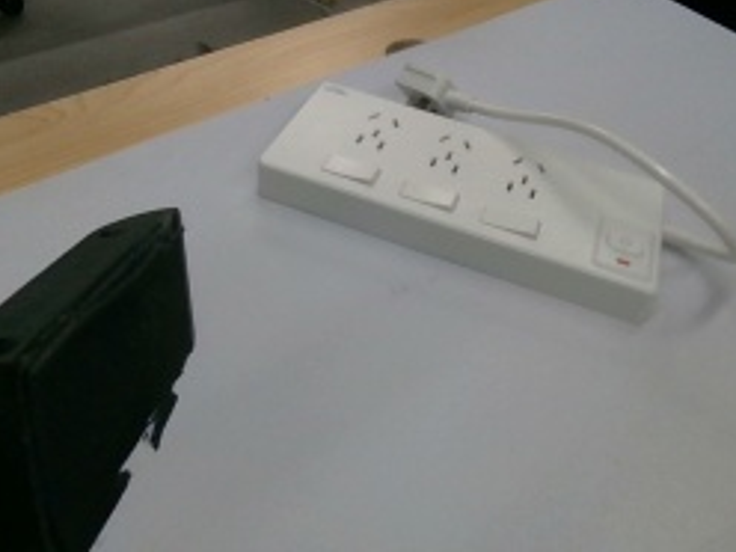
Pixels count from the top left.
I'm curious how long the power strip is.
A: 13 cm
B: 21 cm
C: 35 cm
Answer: B: 21 cm
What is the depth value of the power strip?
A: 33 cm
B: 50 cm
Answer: A: 33 cm
